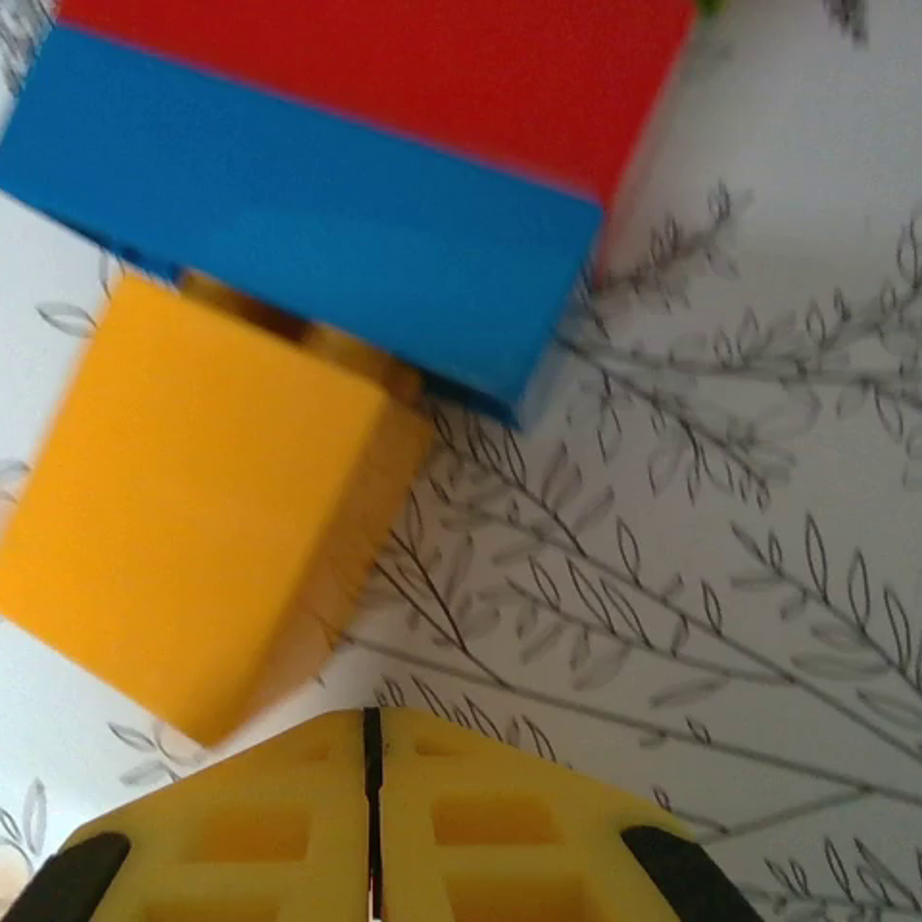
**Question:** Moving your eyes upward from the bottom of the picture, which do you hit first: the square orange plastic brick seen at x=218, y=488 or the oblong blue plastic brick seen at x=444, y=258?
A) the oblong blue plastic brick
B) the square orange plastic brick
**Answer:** B)

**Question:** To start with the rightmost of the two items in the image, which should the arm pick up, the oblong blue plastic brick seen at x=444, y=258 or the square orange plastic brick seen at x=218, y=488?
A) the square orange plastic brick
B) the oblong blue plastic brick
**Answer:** B)

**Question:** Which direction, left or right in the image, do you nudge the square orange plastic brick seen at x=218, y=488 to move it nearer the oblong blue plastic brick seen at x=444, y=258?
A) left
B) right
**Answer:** B)

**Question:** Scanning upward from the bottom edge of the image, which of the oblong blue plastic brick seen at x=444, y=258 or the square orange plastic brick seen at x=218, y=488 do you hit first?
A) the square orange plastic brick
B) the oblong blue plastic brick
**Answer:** A)

